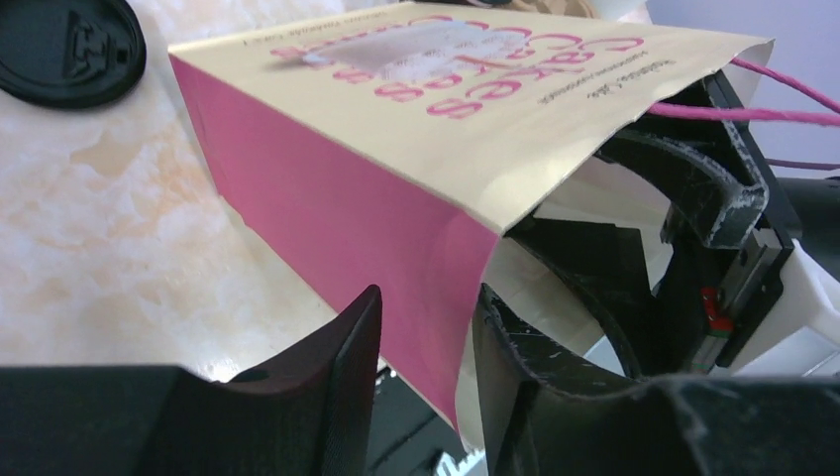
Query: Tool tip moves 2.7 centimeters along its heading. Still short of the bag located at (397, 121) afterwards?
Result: yes
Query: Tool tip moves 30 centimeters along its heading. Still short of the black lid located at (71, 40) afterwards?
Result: no
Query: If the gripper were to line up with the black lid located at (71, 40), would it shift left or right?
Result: It's left for the black lid located at (71, 40).
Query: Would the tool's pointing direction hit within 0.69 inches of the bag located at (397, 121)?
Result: no
